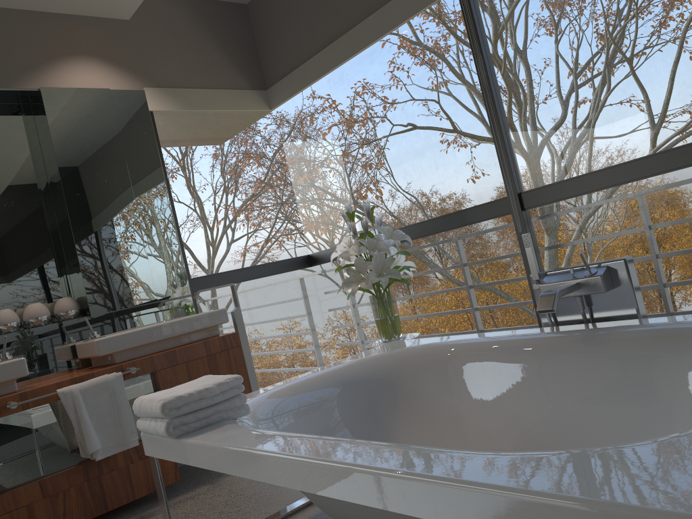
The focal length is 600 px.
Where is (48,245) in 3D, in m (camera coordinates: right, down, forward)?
(-1.73, -0.05, 3.49)

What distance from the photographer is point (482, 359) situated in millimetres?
2374

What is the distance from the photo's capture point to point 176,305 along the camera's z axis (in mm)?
3694

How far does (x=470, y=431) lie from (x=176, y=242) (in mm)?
2242

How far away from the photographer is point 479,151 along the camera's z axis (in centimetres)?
509

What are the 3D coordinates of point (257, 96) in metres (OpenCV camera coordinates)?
(-0.65, -1.14, 4.35)

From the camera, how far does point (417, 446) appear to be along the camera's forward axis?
50.2 inches

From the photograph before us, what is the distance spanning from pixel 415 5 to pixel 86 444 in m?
2.76

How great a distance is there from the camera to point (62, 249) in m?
3.54

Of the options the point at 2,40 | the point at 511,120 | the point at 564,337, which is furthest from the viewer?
the point at 511,120

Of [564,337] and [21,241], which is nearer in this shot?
[564,337]

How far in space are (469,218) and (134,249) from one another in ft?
6.44

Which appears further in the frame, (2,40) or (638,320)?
(2,40)

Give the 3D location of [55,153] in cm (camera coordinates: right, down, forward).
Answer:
(-164, -56, 338)

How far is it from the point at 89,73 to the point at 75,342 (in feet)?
5.26

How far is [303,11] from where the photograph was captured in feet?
13.1

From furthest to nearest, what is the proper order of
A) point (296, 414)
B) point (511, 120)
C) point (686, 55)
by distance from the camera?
point (511, 120), point (686, 55), point (296, 414)

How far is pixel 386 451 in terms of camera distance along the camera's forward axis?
1284mm

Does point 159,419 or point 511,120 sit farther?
point 511,120

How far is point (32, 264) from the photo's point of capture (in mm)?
3423

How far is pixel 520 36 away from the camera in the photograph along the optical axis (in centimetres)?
477

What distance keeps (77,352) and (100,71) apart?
1.70 metres

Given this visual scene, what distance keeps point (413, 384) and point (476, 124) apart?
3133 mm
